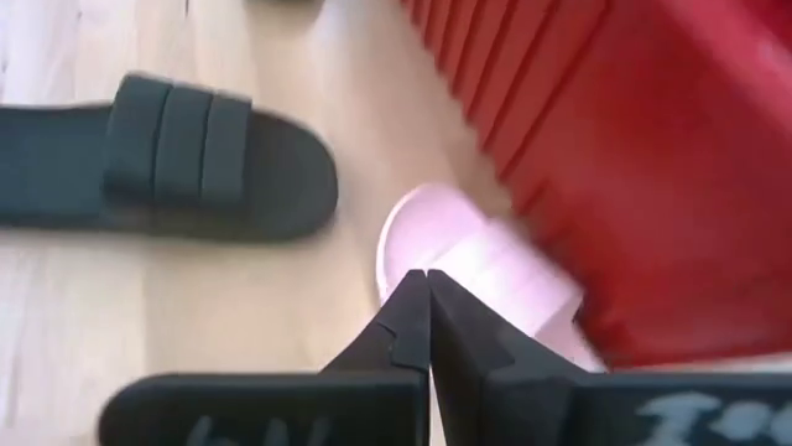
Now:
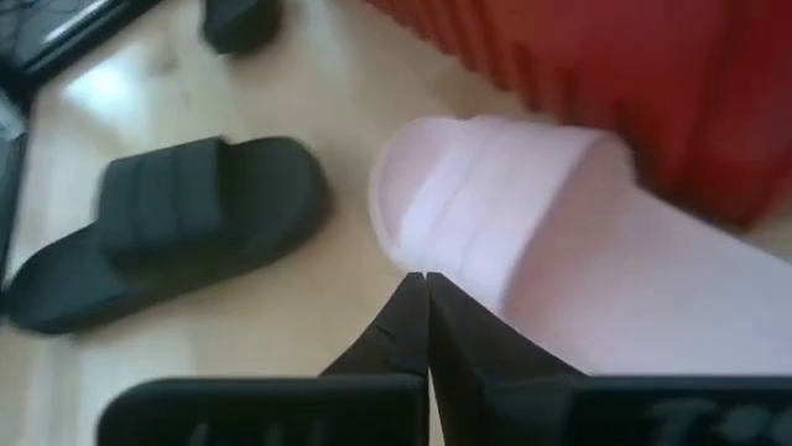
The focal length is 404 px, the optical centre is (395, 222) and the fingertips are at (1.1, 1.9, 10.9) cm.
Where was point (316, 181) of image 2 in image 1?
[333, 195]
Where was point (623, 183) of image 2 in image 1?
[567, 318]
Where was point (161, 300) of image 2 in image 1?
[115, 230]
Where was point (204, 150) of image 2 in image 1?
[239, 115]
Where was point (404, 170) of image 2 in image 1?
[416, 229]
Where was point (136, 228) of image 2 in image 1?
[153, 165]
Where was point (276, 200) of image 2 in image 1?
[291, 195]
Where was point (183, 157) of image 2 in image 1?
[215, 112]
